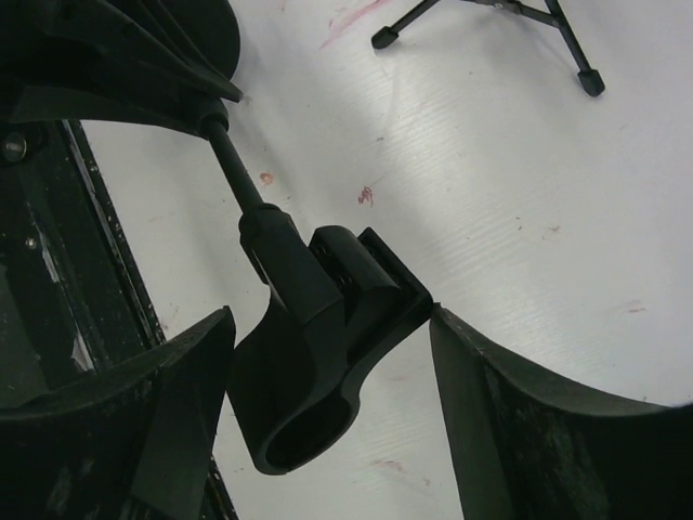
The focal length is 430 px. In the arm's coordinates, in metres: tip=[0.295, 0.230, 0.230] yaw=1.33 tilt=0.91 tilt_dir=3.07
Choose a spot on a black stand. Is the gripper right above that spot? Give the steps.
Black stand: pixel (554, 18)
Where the gripper would land: (332, 318)
Error right in the picture ≈ 0.117 m
Error up in the picture ≈ 0.187 m
Picture right, in the arm's axes = (cos(yaw), sin(yaw)) = (cos(1.33), sin(1.33)) = (0.238, 0.971)
Picture up, in the arm's axes = (-sin(yaw), cos(yaw)) = (-0.971, 0.238)
Move = error right · picture right + error up · picture up = 0.117 · (0.238, 0.971) + 0.187 · (-0.971, 0.238) = (-0.154, 0.158) m
Goal = tip + move = (0.295, 0.230) + (-0.154, 0.158) = (0.141, 0.388) m
Length of the move = √((-0.154)² + 0.158²) = 0.221 m
Lined up (within 0.02 m)? 0.221 ≥ 0.02, so no
